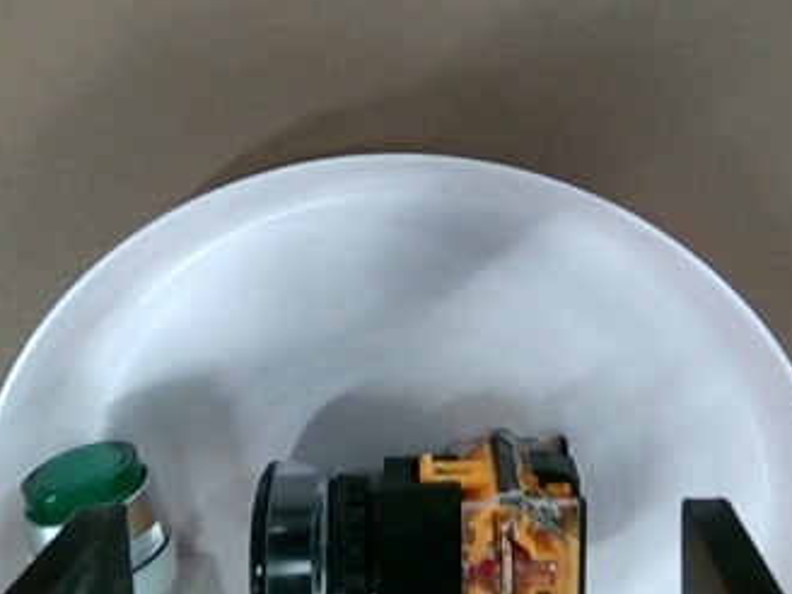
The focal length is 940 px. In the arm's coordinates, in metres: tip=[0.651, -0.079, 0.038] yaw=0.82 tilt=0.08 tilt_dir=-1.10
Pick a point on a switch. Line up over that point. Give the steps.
Switch: at (423, 544)
Going straight down, the gripper lands at: (423, 397)
Offset right in the picture ≈ 0.001 m
Offset up in the picture ≈ -0.019 m
Picture right, in the arm's axes = (cos(yaw), sin(yaw)) = (cos(0.82), sin(0.82)) = (0.682, 0.731)
Picture up, in the arm's axes = (-sin(yaw), cos(yaw)) = (-0.731, 0.682)
Move = offset right × picture right + offset up × picture up = 0.001 × (0.682, 0.731) + (-0.019) × (-0.731, 0.682) = (0.015, -0.012) m
Goal = tip + move = (0.651, -0.079) + (0.015, -0.012) = (0.666, -0.091) m
Distance to move = √(0.015² + (-0.012)²) = 0.019 m
Lined up before the move (within 0.02 m)? 0.019 < 0.02, so yes
